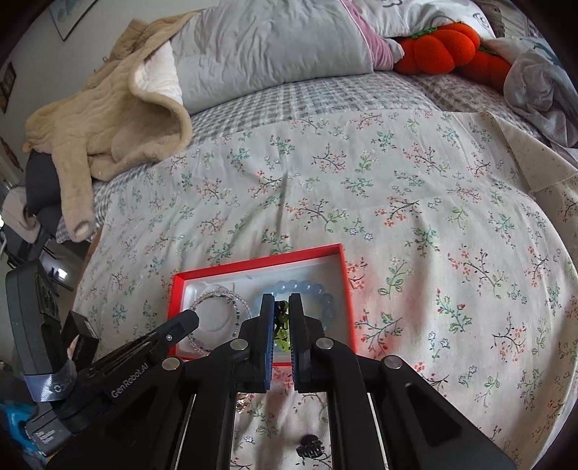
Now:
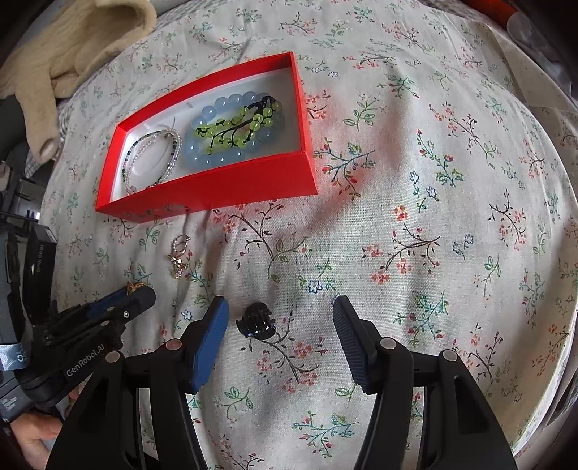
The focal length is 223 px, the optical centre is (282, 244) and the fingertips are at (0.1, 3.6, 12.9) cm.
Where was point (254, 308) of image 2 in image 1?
[308, 439]
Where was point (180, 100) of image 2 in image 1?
[238, 270]
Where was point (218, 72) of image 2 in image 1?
[276, 256]
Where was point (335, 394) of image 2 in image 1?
out of view
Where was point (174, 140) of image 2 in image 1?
[236, 308]
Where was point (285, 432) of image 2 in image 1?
out of view
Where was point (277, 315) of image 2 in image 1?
[325, 443]
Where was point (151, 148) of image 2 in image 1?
[213, 308]
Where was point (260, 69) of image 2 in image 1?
[312, 256]
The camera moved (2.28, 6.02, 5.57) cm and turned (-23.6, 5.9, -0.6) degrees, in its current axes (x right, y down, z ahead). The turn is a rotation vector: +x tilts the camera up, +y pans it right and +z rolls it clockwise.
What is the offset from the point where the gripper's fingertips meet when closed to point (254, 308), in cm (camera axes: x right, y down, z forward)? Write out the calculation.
In image 1: (308, 439)
Lens distortion: too large to triangulate
Depth by eye: about 14.4 cm
Right of the camera: about -1.9 cm
Down from the camera: about 4.3 cm
From the fingertips = (right, down, depth) - fingertips = (-1.9, 4.3, 14.4) - (0.1, 3.6, 12.9) = (-2.0, 0.7, 1.5) cm
Between the fingers? maybe
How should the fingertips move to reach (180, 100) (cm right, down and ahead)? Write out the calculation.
In image 1: (238, 270)
Lens distortion: too large to triangulate
Depth by eye: about 14.6 cm
Right of the camera: about -8.7 cm
Down from the camera: about -12.3 cm
From the fingertips = (right, down, depth) - fingertips = (-8.7, -12.3, 14.6) - (0.1, 3.6, 12.9) = (-8.8, -15.9, 1.7) cm
Between the fingers? no
